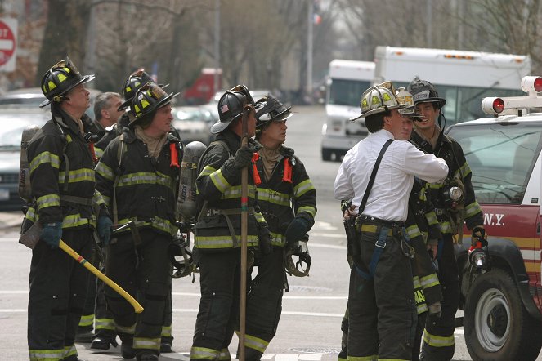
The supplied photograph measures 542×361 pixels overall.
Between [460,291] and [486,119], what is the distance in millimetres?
1343

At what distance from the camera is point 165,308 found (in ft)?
56.2

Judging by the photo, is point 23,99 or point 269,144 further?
point 23,99

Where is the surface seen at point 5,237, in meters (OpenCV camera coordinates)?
(-3.67, 0.78, 32.56)

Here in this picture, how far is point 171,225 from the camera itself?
17.1m

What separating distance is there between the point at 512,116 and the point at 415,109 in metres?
2.68

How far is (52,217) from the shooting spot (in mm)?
14680

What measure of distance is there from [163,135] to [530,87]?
2795 mm

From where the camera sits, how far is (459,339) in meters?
20.1

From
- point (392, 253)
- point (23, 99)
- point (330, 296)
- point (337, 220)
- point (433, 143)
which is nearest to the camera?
point (392, 253)

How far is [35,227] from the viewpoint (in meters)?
14.8

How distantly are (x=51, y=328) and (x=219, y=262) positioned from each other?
3.85 feet

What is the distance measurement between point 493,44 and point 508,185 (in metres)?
28.7

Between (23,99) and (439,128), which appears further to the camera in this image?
(23,99)

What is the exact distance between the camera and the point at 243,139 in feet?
48.8

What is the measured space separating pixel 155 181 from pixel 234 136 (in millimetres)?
1595

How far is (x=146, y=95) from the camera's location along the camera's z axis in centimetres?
1708

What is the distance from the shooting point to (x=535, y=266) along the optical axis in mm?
16391

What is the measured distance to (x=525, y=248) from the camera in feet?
54.3

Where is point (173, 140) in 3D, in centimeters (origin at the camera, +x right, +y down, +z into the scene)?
(-71, -29, 1728)

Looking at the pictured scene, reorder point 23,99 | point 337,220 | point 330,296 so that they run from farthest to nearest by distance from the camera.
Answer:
point 23,99, point 337,220, point 330,296

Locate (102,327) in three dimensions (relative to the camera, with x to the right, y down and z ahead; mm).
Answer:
(-1293, 1133, 18094)
